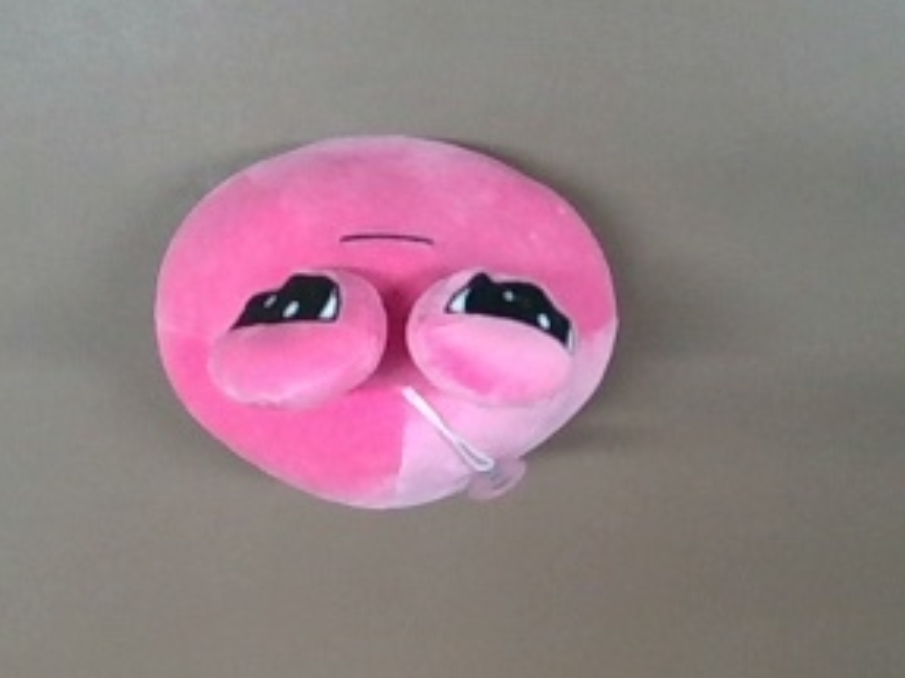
the pink toy at (384, 312) real width - 7 in
